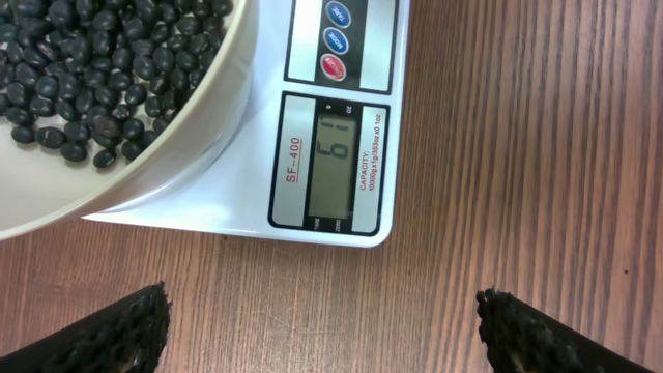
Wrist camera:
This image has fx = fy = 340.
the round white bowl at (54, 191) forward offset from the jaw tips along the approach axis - 5.0 cm
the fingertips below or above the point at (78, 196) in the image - Below
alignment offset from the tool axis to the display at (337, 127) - Right 0.3 cm, up 2.5 cm
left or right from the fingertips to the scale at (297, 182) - Left
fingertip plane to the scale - 7.8 cm
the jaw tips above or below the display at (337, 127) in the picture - Below
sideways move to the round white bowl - Left 11.3 cm
